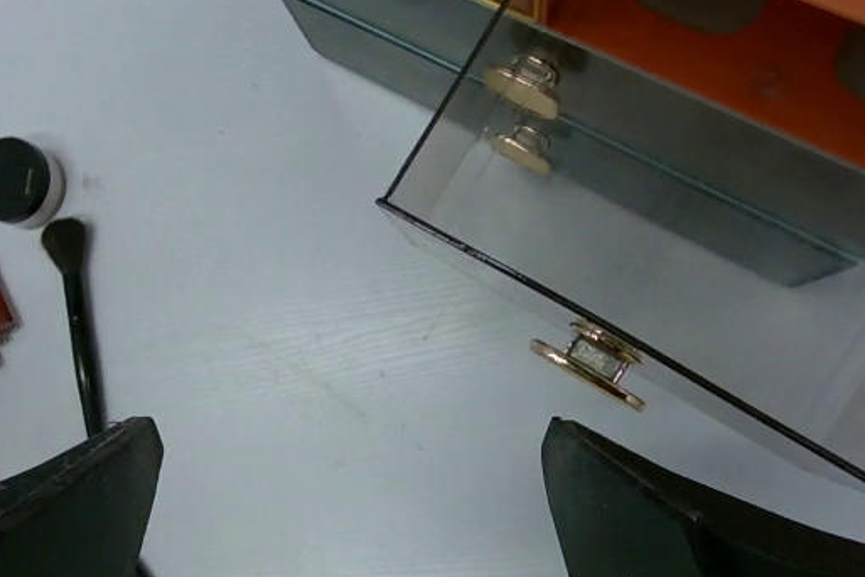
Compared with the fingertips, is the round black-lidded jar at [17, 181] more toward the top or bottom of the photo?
The round black-lidded jar at [17, 181] is closer to the top edge than the fingertips.
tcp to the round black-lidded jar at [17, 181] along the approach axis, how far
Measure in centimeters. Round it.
Still 31 cm.
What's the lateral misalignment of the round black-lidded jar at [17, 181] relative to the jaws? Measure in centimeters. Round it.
That's 24 cm left.
